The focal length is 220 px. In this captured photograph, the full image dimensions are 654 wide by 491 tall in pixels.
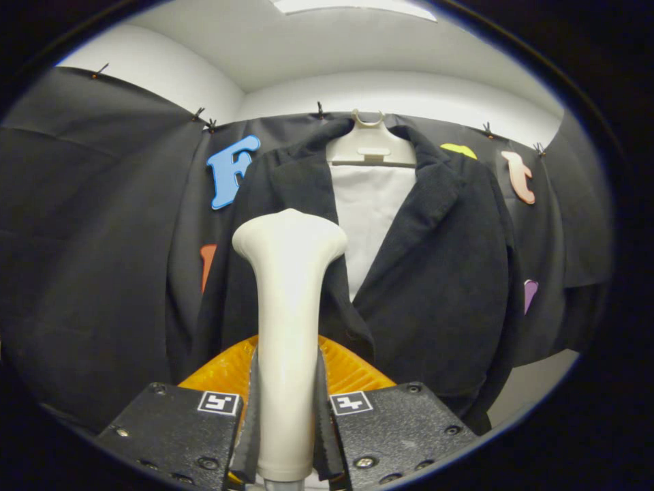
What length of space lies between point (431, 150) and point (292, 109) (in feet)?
4.748

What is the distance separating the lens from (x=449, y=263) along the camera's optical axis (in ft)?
0.631

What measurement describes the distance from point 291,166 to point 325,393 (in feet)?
0.818

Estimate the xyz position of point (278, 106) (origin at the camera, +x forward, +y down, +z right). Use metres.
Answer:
(1.302, -1.212, -0.305)

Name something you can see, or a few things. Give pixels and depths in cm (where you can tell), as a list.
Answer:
- pale hanger [370, 147]
- white garment steamer [287, 307]: 11.3 cm
- black jacket [434, 273]: 19.2 cm

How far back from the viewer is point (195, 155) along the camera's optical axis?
0.762 meters

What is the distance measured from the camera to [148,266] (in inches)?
19.89

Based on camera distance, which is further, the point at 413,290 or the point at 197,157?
the point at 197,157

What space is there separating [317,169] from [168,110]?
1.016 meters

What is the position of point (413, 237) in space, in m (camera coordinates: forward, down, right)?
(0.194, -0.008, 0.082)

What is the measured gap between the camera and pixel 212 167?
773mm

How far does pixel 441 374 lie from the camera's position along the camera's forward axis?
0.155m

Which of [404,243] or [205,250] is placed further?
[205,250]

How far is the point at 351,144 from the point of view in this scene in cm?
26.5

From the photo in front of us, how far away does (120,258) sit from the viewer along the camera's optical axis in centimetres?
42.5

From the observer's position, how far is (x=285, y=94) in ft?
4.353

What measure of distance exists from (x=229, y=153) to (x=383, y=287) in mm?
865

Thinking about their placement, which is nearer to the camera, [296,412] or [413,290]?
[296,412]
